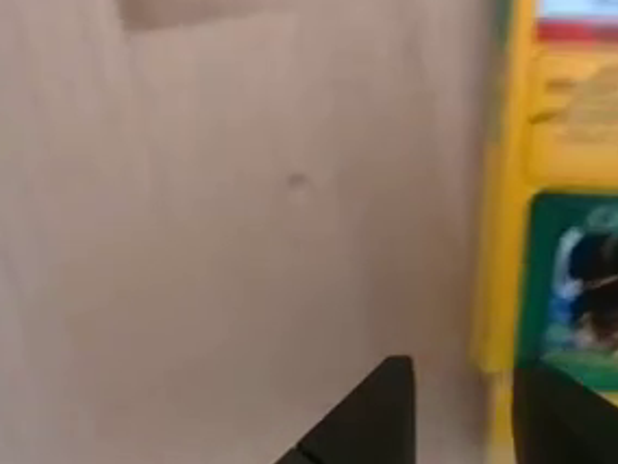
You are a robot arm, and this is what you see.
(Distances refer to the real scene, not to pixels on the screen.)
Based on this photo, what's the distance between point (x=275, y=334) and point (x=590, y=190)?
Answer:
2.3 in.
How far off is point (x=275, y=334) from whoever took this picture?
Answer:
4.8 in.
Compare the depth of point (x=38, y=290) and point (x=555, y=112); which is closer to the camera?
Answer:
Point (x=555, y=112).
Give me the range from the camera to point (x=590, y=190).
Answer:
4.0 in.
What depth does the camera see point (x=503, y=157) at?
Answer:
4.1 in.
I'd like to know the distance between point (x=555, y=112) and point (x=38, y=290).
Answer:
3.5 in.
